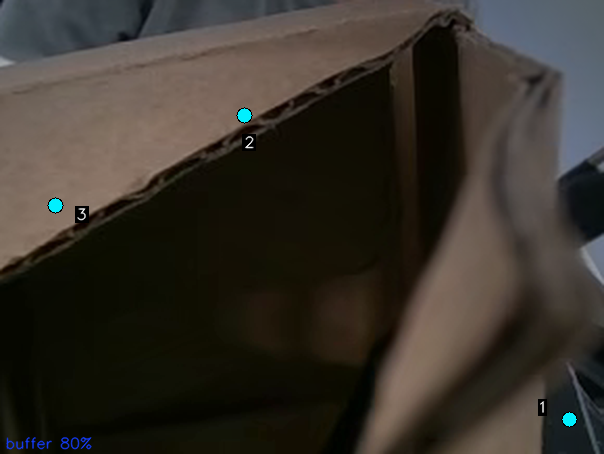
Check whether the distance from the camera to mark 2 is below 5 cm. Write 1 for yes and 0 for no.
0
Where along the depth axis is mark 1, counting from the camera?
7.4 cm
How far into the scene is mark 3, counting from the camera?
5.9 cm
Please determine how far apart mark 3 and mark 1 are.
4.9 cm
